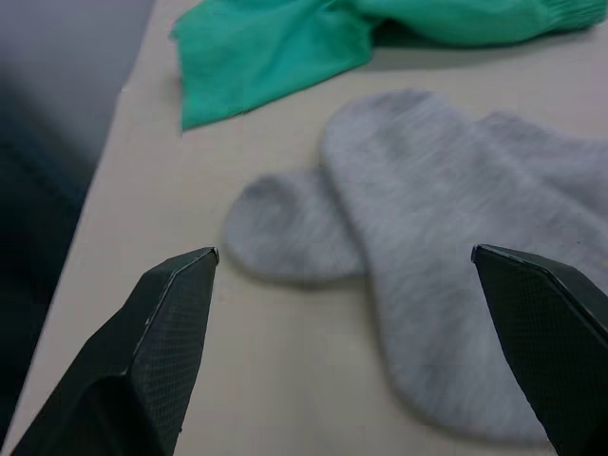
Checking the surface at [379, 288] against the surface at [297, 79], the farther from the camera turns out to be the surface at [297, 79].
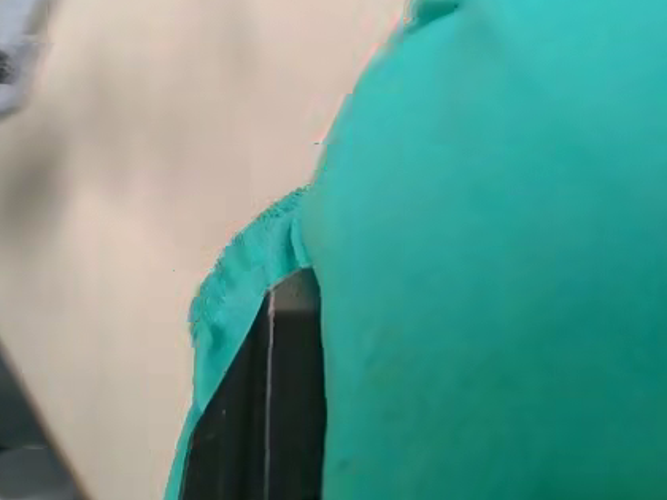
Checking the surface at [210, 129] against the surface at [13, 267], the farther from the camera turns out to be the surface at [13, 267].
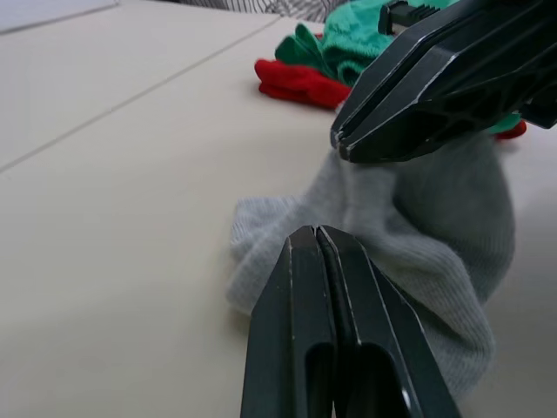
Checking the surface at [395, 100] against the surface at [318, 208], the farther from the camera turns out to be the surface at [318, 208].
